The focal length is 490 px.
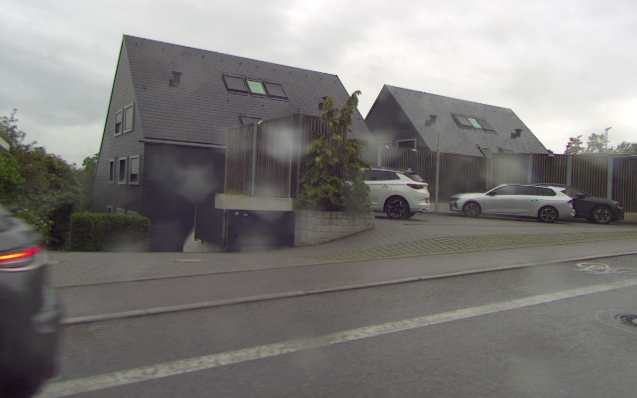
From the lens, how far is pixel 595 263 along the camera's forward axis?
957 cm

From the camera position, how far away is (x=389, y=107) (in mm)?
38556

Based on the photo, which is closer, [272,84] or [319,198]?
[319,198]

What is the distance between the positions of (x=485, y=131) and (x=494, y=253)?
34.1 metres

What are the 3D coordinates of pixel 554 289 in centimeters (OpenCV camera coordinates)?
(325, 121, 724)

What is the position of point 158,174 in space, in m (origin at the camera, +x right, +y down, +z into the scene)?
(-7.88, -1.14, 23.16)

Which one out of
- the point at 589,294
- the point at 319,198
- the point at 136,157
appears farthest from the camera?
the point at 136,157

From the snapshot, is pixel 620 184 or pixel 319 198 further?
pixel 620 184

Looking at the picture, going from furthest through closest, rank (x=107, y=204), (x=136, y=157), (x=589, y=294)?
(x=136, y=157) > (x=589, y=294) > (x=107, y=204)

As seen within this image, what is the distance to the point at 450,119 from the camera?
4042 cm

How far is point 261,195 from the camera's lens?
14467 mm

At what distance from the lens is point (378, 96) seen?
39.8 meters

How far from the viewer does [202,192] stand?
24551mm

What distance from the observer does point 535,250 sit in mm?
10581

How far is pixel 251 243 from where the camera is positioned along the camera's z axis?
1281 cm

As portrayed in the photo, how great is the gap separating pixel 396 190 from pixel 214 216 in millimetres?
6016

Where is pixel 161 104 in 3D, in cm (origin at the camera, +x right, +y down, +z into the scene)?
(-835, -481, 2495)

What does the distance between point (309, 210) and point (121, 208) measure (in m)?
10.1

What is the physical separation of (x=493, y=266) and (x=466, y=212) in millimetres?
12606

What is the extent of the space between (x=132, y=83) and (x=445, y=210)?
1691 centimetres

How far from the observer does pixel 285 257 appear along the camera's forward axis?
843 cm

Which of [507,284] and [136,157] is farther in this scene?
[136,157]

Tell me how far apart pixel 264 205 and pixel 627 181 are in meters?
18.8
